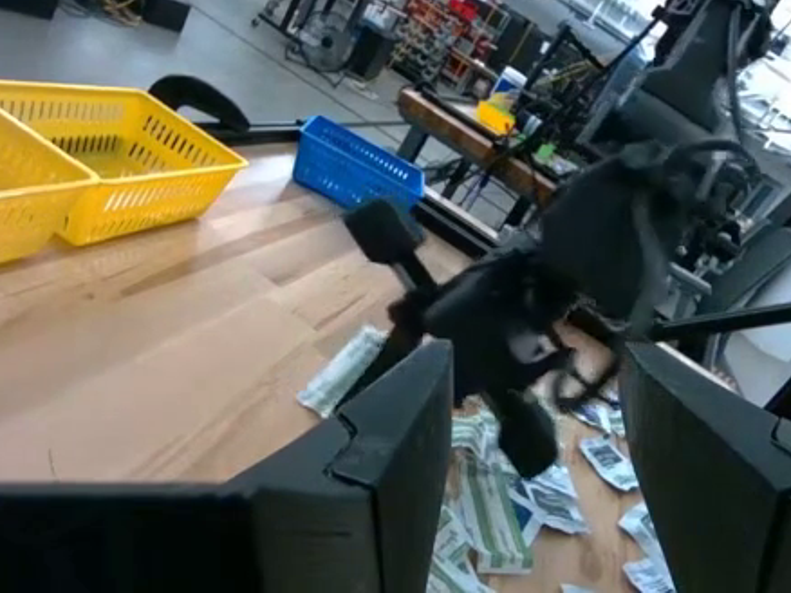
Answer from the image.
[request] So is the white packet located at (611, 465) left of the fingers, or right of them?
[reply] right
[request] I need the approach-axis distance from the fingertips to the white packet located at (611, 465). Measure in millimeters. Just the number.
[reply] 312
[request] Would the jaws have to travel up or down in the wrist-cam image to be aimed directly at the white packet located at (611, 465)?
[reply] down
